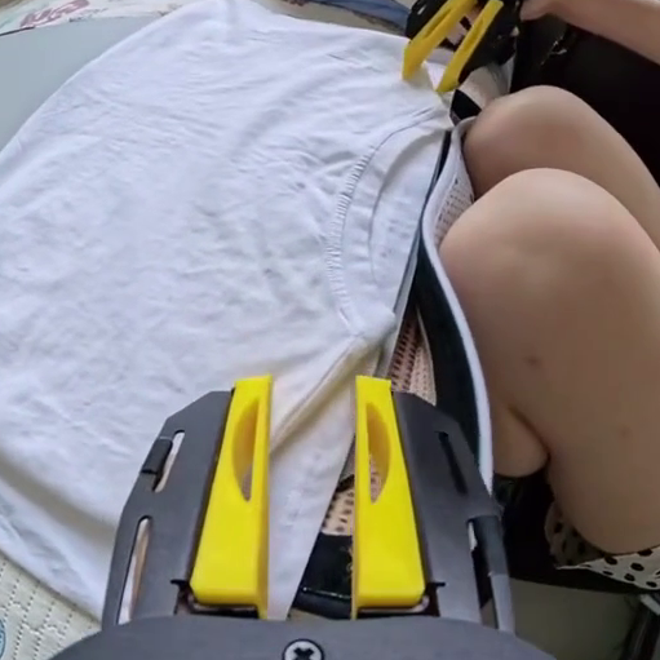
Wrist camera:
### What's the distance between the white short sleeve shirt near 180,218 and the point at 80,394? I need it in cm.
approximately 16.6 cm

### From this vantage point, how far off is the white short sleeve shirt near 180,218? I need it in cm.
approximately 29.2 cm

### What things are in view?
A white shirt, two grippers with yellow tips, a person's bare knees and hand, and some polka-dot fabric are in view.

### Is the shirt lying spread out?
Yes, it's laid out mostly flat.

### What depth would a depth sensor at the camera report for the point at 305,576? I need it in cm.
approximately 19.7 cm

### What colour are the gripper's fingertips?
The gripper's fingertips are yellow.

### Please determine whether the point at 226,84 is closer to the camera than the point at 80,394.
no

